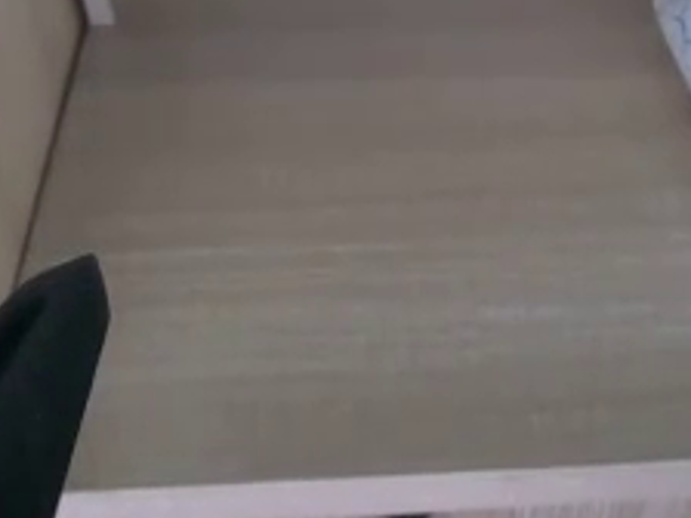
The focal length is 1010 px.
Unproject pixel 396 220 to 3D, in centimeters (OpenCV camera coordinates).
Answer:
(2.4, -1.7, 48.3)

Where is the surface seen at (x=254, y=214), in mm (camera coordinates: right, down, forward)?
(-43, -20, 489)

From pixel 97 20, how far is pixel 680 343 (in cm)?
37.0

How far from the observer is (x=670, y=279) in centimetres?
45.1

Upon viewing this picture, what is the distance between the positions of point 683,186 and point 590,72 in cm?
9.7

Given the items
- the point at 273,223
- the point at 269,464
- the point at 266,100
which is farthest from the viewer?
the point at 266,100

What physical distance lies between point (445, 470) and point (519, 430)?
3.5 centimetres

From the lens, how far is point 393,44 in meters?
0.579

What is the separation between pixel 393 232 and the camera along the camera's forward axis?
478mm

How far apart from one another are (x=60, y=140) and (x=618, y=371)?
300 millimetres

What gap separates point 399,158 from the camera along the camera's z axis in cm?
51.4

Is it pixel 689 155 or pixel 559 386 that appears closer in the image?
pixel 559 386

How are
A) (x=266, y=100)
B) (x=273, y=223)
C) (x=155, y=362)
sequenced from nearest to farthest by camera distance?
(x=155, y=362)
(x=273, y=223)
(x=266, y=100)

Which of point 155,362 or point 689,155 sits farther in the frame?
point 689,155

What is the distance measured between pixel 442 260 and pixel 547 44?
0.178 m

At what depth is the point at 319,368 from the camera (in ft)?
1.393

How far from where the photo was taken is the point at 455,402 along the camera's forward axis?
0.410 metres

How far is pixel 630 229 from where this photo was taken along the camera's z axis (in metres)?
0.474

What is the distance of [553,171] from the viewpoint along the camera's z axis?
50.3 cm

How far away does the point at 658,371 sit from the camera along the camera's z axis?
16.43 inches

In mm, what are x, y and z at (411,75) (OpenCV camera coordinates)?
(36, -98, 559)

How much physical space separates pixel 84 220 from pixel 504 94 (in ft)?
0.741

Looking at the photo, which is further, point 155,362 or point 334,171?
point 334,171
